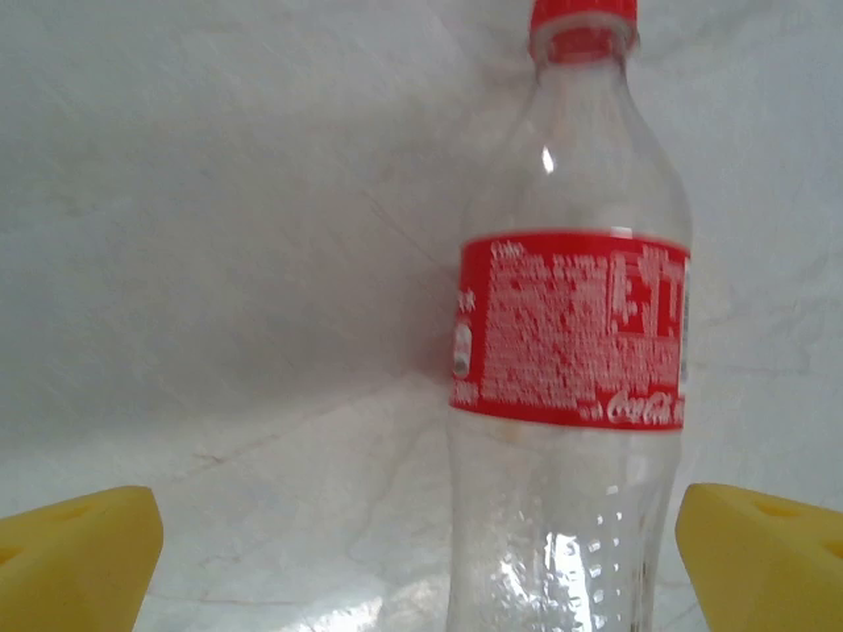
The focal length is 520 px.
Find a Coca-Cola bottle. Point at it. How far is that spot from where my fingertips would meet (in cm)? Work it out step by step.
Where the fingertips would meet: pixel (418, 513), depth: about 9.3 cm
Coca-Cola bottle: pixel (567, 421), depth: about 11.5 cm
Ahead = object depth - fingertip depth = 11.5 - 9.3 = 2.2 cm
Right of the fingertips: about 3.3 cm
Down from the fingertips: about -1.2 cm
Straight-line distance = sqrt(ahead^2 + right^2 + down^2) = sqrt(2.2^2 + 3.3^2 + (-1.2)^2) = 4.1 cm
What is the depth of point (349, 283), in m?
0.162
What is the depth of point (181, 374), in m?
0.148
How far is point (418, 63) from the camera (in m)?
0.172
